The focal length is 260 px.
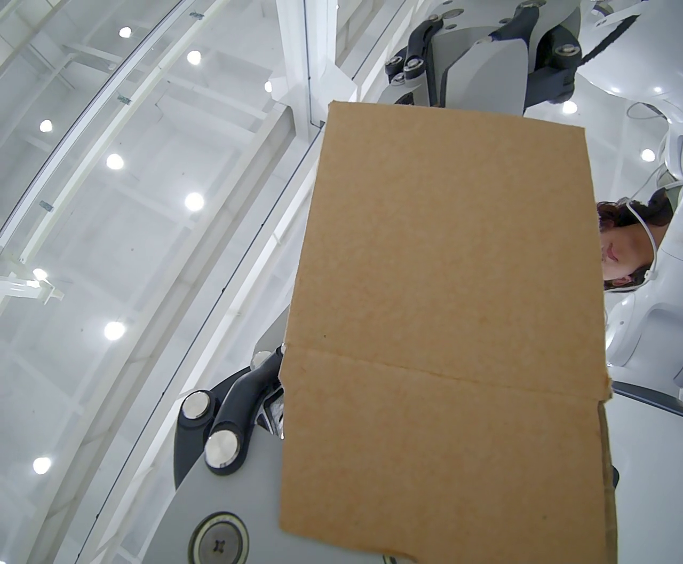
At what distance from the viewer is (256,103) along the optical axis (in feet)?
11.432

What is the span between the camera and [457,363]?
0.049m

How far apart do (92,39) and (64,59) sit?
441mm

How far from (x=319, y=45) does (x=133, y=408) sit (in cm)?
547.6

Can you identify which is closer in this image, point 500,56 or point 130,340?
point 500,56

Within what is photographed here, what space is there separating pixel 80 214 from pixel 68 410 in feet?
8.896

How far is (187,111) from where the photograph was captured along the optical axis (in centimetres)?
346.5

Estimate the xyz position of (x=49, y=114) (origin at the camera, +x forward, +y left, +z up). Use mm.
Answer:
(2970, 3492, 2048)

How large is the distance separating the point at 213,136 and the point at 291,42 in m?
1.563

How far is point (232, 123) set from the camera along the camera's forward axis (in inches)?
136.75

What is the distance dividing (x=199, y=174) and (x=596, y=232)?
4.094m

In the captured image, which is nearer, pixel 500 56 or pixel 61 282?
pixel 500 56

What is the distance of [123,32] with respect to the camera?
301.3 cm

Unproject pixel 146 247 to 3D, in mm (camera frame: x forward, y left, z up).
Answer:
(3425, 2403, 354)

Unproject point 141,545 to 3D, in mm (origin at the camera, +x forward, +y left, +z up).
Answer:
(3847, 3038, -4537)

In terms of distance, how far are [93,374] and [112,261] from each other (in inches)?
60.63

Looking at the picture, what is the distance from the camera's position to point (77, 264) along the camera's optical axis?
336.1cm

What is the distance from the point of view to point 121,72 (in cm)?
258.5

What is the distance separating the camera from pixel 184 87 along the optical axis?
343.0 centimetres

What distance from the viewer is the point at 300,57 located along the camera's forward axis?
9.400ft

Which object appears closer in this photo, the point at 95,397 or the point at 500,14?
the point at 500,14
